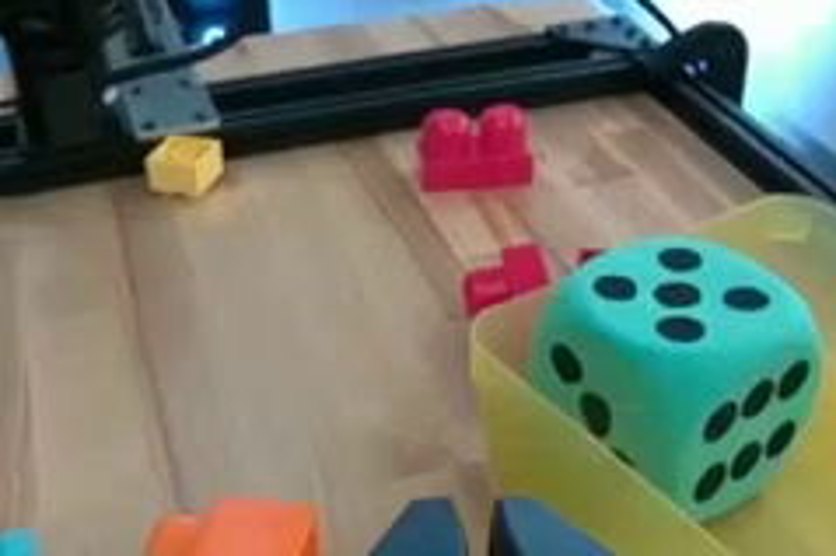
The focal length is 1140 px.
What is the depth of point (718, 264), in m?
0.425
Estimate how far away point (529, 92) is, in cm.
72.3
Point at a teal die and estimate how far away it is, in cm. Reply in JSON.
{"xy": [676, 351], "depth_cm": 38.5}
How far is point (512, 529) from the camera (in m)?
0.098
